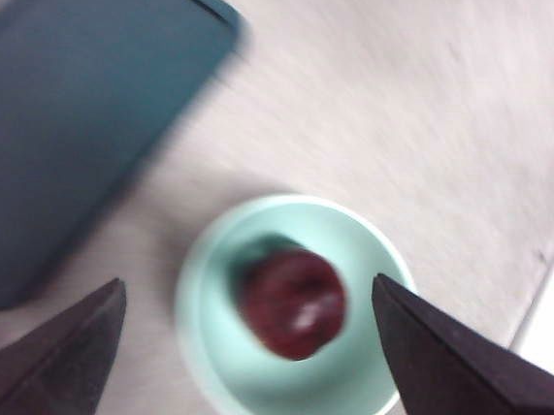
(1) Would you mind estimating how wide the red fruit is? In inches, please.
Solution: around 2.1 inches
